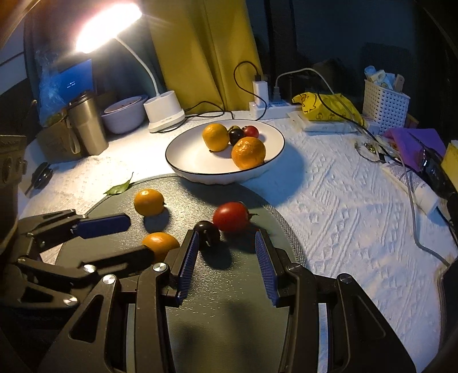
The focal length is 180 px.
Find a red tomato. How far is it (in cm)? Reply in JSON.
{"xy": [231, 216], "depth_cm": 15.5}
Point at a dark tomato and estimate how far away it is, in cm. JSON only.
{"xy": [207, 229], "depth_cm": 15.0}
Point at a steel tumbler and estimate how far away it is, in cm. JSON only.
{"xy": [87, 126], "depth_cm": 30.9}
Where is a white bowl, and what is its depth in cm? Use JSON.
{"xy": [186, 161], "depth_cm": 26.6}
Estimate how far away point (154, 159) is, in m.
0.302
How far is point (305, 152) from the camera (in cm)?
26.0
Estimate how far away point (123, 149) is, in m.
0.362
